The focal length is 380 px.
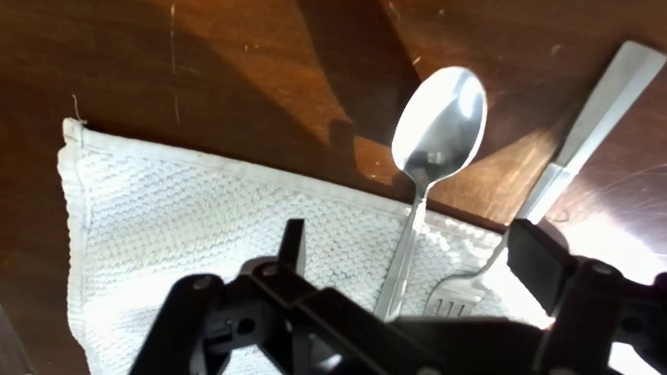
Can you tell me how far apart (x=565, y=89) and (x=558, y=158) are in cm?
3.2

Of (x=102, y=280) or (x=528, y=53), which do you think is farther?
(x=102, y=280)

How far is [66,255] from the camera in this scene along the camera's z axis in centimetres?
21.9

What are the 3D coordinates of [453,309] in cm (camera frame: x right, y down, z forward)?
(6.8, 6.8, 22.1)

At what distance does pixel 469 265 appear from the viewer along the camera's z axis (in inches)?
8.00

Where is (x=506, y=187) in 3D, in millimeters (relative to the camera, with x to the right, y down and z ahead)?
(79, -2, 178)

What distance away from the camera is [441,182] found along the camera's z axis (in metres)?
0.177

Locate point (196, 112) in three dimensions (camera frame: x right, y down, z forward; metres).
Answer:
(-0.059, -0.034, 0.163)

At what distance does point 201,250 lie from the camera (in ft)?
0.648

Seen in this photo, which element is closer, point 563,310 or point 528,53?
point 563,310

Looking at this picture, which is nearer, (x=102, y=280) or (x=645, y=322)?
(x=645, y=322)

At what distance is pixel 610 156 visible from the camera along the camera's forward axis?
16.6 cm

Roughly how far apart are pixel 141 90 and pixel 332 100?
0.079m

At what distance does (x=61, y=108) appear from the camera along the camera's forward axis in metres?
0.165

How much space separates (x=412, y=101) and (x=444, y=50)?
0.022 meters

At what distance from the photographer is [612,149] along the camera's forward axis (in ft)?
0.538

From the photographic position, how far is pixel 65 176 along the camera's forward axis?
0.179 m

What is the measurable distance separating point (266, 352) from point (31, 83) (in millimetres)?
148

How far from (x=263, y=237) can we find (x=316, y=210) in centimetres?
3.3

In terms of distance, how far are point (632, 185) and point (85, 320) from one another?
0.311 meters

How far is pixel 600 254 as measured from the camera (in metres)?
0.197

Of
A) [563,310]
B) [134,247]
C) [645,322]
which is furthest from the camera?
[134,247]

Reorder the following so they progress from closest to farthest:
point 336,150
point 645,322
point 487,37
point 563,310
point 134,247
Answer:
point 563,310, point 645,322, point 487,37, point 336,150, point 134,247
